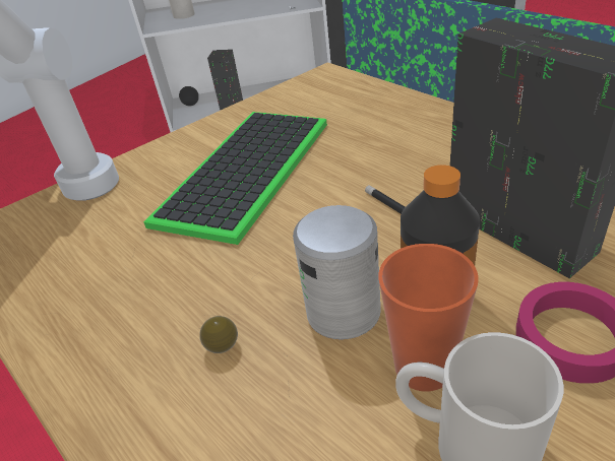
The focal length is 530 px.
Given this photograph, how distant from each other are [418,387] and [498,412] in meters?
0.068

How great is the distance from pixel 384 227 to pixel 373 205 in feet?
0.157

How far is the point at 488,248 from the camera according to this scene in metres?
0.579

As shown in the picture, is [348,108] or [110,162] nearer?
[110,162]

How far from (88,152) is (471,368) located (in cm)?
57.6

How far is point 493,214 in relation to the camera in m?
0.576

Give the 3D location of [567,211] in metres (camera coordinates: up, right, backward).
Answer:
(0.018, 0.249, -0.493)

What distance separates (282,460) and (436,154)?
0.480 meters

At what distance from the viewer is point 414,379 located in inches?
17.29

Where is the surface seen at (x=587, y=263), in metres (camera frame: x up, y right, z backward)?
(-0.035, 0.294, -0.540)

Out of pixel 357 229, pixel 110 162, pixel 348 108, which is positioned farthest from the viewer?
pixel 348 108

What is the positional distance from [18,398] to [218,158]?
39.88 inches

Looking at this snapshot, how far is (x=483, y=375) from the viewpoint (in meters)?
0.401

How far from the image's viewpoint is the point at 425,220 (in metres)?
0.442

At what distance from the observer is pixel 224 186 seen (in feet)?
2.344

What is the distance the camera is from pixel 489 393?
0.415m

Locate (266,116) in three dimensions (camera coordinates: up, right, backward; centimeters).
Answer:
(18.1, -6.3, -85.6)

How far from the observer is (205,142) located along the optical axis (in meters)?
0.845

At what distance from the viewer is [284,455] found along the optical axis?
0.420 m

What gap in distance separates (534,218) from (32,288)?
0.553 metres

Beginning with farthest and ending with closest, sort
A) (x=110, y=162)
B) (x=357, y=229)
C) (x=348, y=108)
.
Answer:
1. (x=348, y=108)
2. (x=110, y=162)
3. (x=357, y=229)
